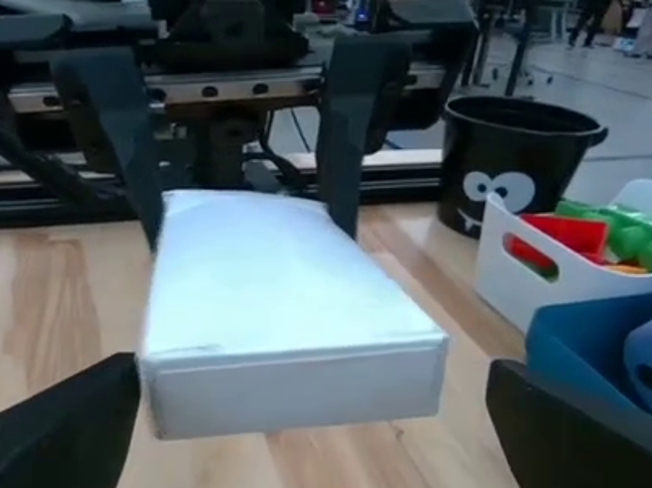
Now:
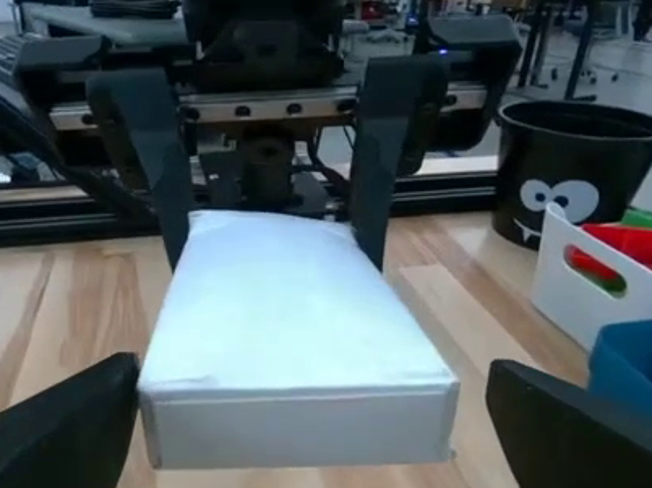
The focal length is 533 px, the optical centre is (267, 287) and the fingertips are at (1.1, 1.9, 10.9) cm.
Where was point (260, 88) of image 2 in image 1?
[225, 68]
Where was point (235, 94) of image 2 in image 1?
[201, 75]
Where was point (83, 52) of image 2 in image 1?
[44, 31]
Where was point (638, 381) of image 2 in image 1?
[570, 359]
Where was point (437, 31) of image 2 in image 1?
[398, 12]
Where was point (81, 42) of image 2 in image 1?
[41, 20]
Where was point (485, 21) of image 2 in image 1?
[443, 2]
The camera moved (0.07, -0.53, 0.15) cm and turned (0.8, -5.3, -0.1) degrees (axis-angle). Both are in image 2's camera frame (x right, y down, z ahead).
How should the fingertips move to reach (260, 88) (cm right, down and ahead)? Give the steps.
Same point in image 1: (225, 68)
Lens distortion: too large to triangulate
Depth by eye ≈ 20.8 cm
Right of the camera = (x - centre x) · depth / focal length = (260 - 267) · 20.8 / 533 = -0.3 cm
Down from the camera = (y - centre y) · depth / focal length = (88 - 287) · 20.8 / 533 = -7.8 cm
Offset = (right, down, depth) - fingertips = (-0.3, -7.8, 20.8) - (1.1, 1.9, 10.9) = (-1.4, -9.7, 9.9) cm
Would the fingertips close on that exact spot? no
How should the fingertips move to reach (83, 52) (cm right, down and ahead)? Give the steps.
Same point in image 1: (44, 31)
Lens distortion: too large to triangulate
Depth by eye ≈ 18.8 cm
Right of the camera ≈ -6.6 cm
Down from the camera ≈ -8.4 cm
Offset = (right, down, depth) - fingertips = (-6.6, -8.4, 18.8) - (1.1, 1.9, 10.9) = (-7.7, -10.3, 7.9) cm
Would the fingertips close on that exact spot? no
